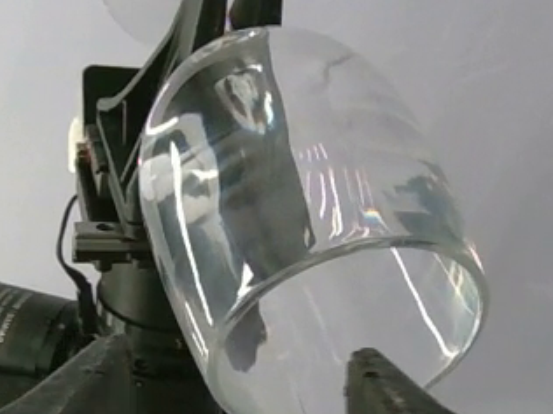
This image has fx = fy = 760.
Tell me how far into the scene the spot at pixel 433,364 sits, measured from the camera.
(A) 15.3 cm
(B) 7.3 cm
A

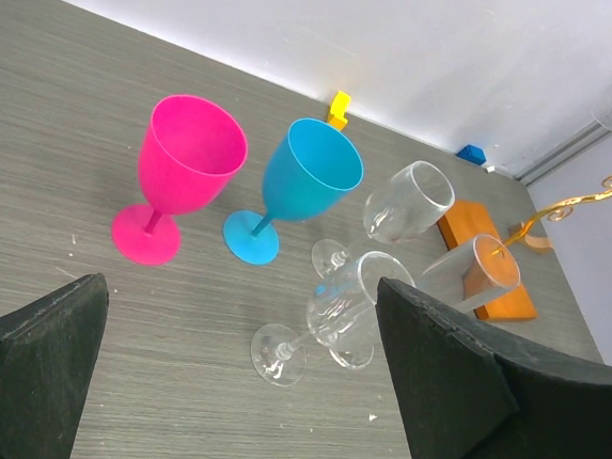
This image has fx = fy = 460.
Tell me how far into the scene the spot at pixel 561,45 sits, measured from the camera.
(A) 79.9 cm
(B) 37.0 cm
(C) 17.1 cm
A

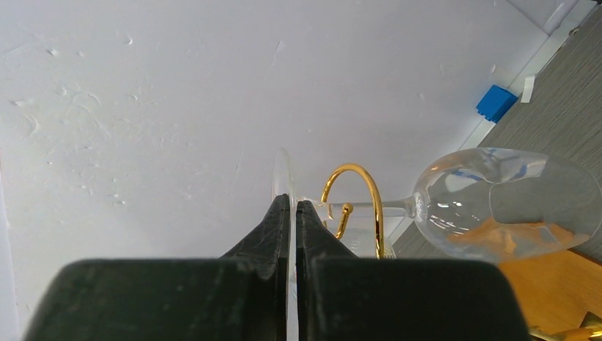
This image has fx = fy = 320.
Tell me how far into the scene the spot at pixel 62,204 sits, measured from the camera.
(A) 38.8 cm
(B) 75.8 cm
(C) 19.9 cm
A

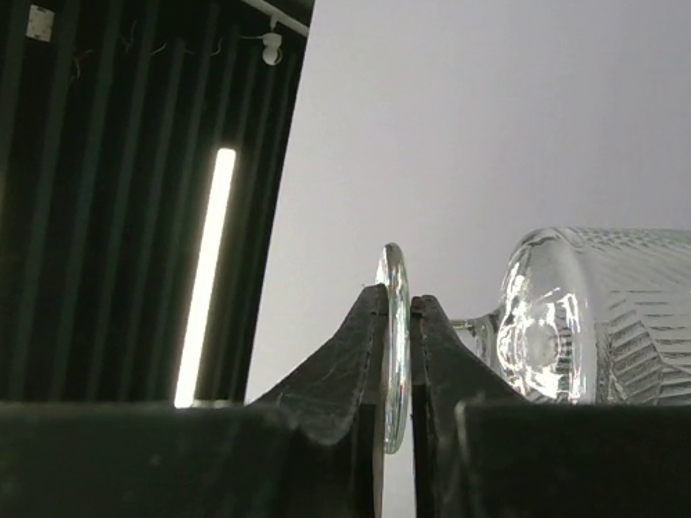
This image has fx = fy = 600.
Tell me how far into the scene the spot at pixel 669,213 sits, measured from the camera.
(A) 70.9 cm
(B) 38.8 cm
A

